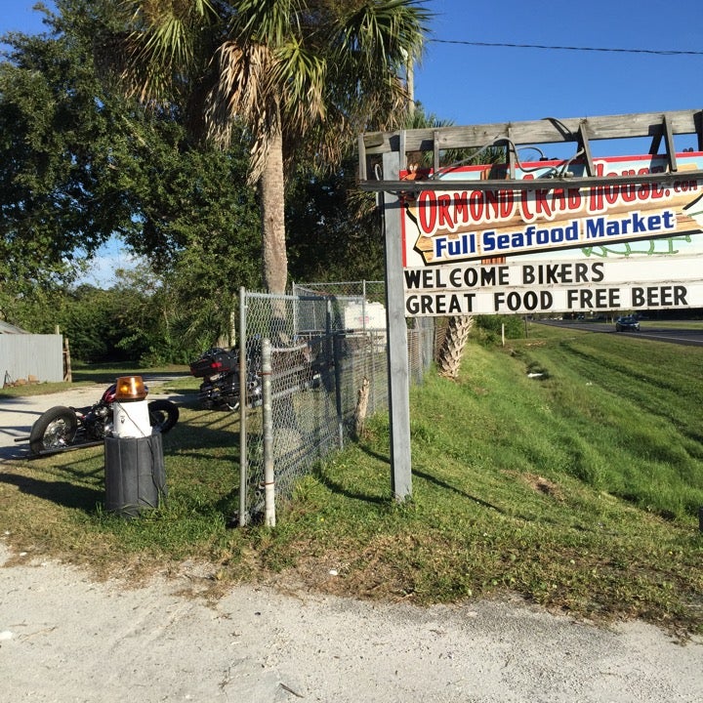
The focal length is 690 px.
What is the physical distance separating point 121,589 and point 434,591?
2008 millimetres

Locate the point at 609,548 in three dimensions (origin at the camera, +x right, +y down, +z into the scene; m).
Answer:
(1.89, 1.44, 5.09)

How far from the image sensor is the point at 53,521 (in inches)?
228

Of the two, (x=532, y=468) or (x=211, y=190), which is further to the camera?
(x=211, y=190)

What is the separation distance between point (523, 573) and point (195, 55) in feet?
22.5

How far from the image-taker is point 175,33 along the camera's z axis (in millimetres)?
7703

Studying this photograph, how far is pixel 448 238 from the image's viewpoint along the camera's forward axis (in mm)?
6062

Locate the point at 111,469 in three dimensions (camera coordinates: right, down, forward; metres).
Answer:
(-1.95, 0.96, 5.66)

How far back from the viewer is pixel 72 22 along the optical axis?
16.6m

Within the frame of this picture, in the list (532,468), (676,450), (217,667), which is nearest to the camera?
(217,667)

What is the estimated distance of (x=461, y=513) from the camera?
586cm

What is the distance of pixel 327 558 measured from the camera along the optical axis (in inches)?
193

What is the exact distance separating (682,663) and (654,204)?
385 cm

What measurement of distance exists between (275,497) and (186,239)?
12816 millimetres

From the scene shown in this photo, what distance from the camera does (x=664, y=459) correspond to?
10.9 metres

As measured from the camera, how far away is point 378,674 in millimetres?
3449

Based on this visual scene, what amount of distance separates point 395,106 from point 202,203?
31.9 feet

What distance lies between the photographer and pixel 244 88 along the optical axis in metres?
7.78

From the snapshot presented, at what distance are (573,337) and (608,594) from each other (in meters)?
50.0

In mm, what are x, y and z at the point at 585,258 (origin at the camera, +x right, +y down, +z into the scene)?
(2028, -809, 6020)

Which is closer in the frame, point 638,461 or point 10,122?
point 638,461

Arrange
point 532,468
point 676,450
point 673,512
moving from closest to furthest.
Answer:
point 673,512 < point 532,468 < point 676,450

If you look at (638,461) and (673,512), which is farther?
(638,461)
